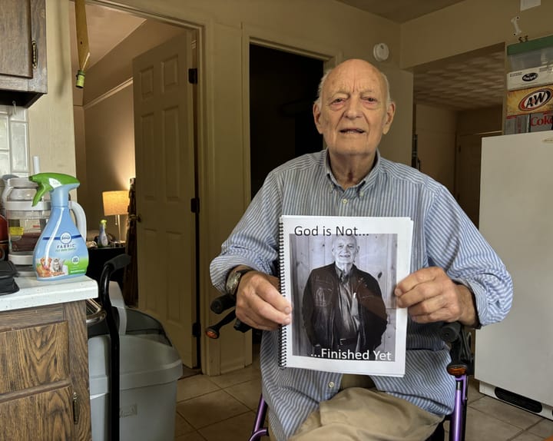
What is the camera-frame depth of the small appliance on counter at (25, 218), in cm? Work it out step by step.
Opposite edges: (25, 177), (25, 271)
Physical span across the view ≈ 29.4 cm
Span in pixels = 271 - 177 = 94 px
Focal length ≈ 430 px
Distance = focal length · physical span / span in pixels = 430 · 29.4 / 94 = 134.5 cm
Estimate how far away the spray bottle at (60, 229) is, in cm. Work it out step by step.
Opposite edges: (56, 172), (60, 279)
Physical span across the view ≈ 28.6 cm
Span in pixels = √((60 - 56)² + (279 - 172)²) = 107 px
Distance = focal length · physical span / span in pixels = 430 · 28.6 / 107 = 114.9 cm
